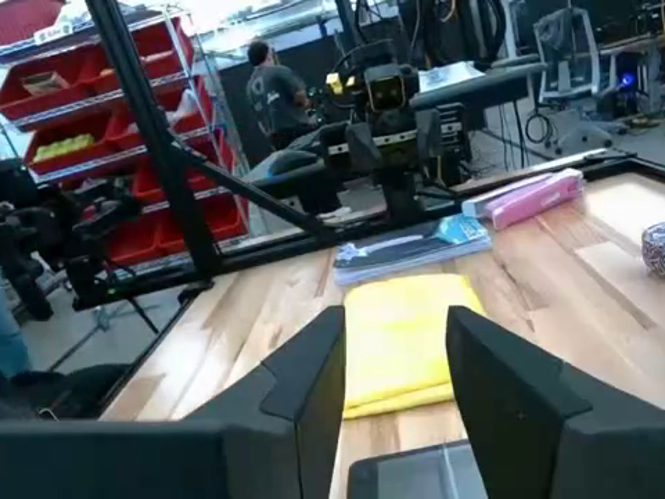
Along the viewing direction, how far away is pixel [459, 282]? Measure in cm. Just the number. 49.4
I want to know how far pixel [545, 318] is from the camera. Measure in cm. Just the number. 40.5
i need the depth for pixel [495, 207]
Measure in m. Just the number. 0.620
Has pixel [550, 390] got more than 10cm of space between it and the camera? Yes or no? No
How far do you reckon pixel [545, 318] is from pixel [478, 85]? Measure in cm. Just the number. 78.6
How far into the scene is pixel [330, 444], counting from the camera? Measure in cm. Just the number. 7.8
